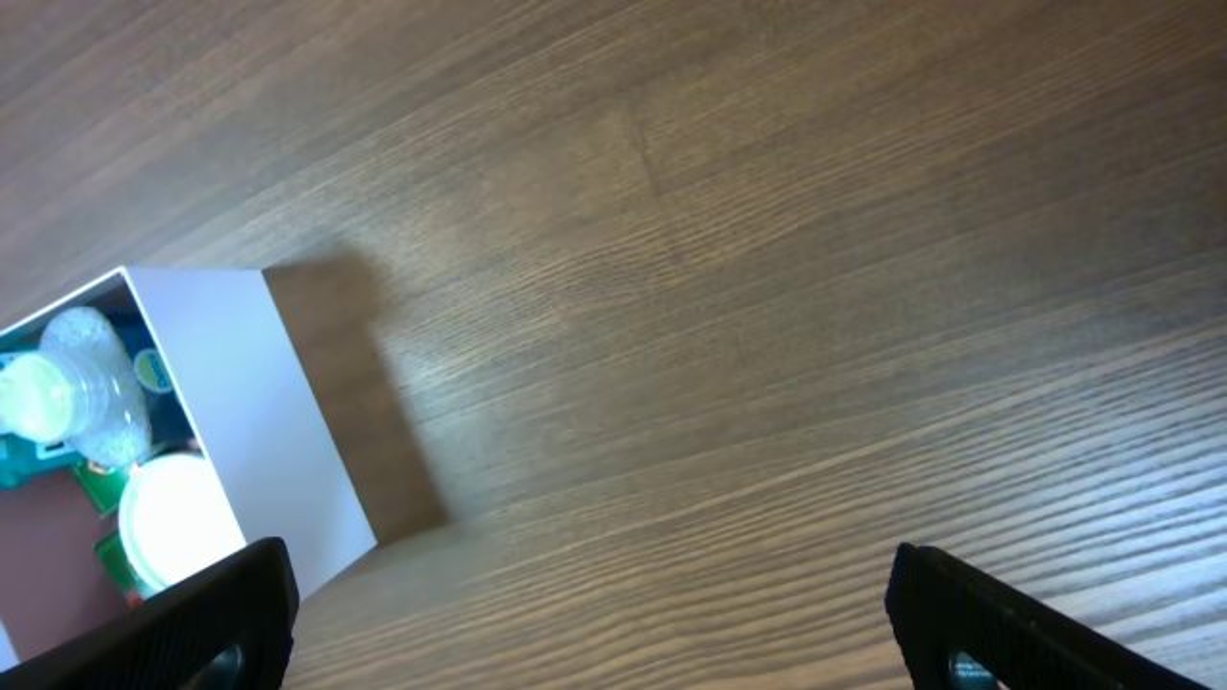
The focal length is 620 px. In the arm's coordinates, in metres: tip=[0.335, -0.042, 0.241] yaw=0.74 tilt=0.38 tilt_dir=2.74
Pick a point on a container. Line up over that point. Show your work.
Container: at (252, 414)
Where the gripper would land: (683, 367)
Error right in the image ≈ -0.232 m
Error up in the image ≈ -0.028 m
Image right, in the arm's axes = (cos(yaw), sin(yaw)) = (cos(0.74), sin(0.74)) = (0.738, 0.674)
Image up, in the arm's axes = (-sin(yaw), cos(yaw)) = (-0.674, 0.738)
Move = error right × image right + error up × image up = -0.232 × (0.738, 0.674) + (-0.028) × (-0.674, 0.738) = (-0.152, -0.177) m
New position = tip + move = (0.335, -0.042) + (-0.152, -0.177) = (0.183, -0.219) m
Distance to move = √((-0.152)² + (-0.177)²) = 0.233 m
Already lined up (within 0.02 m)? 0.233 ≥ 0.02, so no
